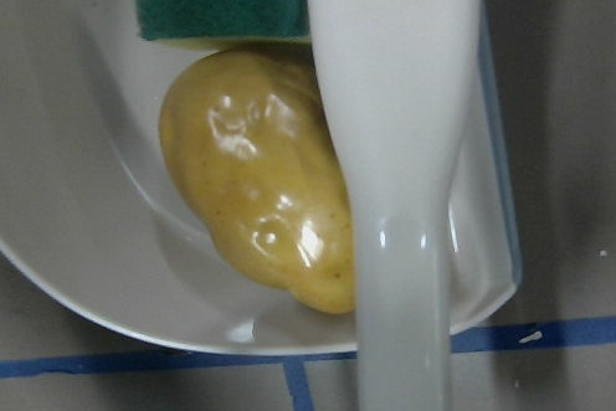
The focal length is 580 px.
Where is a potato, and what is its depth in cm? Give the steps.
Pixel: (251, 162)
Opposite edges: (222, 51), (286, 288)
Size in pixels = √((286 − 222)² + (288 − 51)²) = 245 px
Physical size ≈ 7.4 cm
Distance = focal length × physical size ÷ size in pixels = 580 × 7.4 ÷ 245 = 17.5 cm
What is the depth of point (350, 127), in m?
0.127
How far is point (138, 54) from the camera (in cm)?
21.9
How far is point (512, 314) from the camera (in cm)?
20.8
